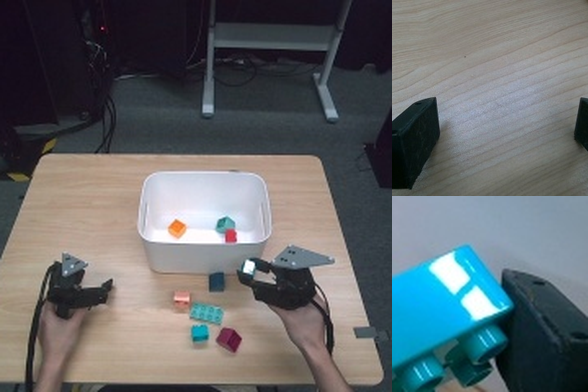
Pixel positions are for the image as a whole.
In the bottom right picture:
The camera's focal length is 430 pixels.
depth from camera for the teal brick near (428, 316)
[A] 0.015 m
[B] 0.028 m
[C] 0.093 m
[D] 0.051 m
C
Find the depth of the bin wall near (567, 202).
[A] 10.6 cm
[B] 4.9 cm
A
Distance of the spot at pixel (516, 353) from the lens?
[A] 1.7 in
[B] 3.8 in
B
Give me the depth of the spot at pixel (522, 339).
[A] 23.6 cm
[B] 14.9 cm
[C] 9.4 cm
C
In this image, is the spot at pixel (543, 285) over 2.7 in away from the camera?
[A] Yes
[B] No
A
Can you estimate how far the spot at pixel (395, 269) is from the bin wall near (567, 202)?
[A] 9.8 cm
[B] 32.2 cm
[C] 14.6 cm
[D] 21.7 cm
A
